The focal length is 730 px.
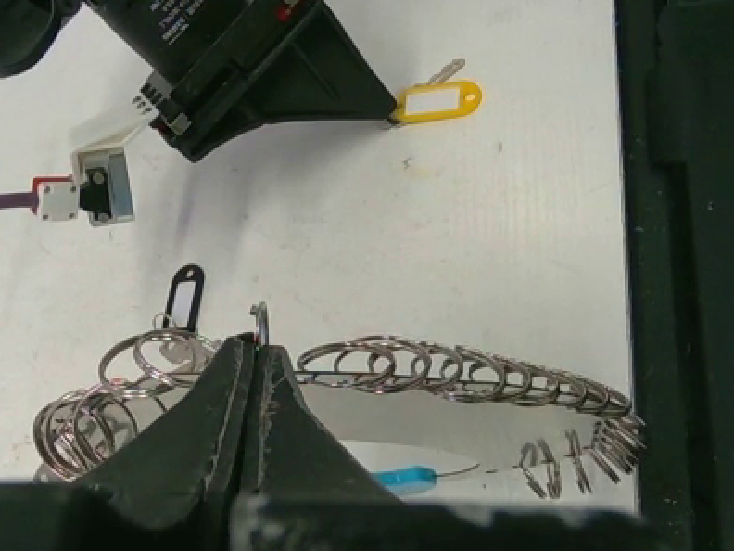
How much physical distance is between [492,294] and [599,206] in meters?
0.063

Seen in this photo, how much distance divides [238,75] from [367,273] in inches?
4.71

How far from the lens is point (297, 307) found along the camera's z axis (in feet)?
1.285

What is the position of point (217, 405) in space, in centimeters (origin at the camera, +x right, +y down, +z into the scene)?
(-2.2, 1.9, 10.4)

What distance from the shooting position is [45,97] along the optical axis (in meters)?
0.571

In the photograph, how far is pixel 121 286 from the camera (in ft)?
1.479

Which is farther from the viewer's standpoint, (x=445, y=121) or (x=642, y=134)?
(x=445, y=121)

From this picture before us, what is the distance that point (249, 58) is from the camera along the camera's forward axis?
34.1 cm

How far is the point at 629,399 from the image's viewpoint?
30.9cm

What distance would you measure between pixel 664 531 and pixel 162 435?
25.5 centimetres

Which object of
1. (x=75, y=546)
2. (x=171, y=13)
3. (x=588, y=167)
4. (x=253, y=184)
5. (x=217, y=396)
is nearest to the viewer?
(x=75, y=546)

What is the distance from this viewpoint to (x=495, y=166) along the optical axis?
379 mm

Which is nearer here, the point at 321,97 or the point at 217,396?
the point at 217,396

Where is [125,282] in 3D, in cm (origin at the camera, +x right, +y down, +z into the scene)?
(-15.4, 0.5, 45.1)

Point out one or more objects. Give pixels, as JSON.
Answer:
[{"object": "short blue segment", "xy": [401, 475]}]

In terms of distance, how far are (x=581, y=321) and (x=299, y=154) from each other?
0.192m

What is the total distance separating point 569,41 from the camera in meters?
0.391

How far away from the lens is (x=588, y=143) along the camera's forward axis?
364mm
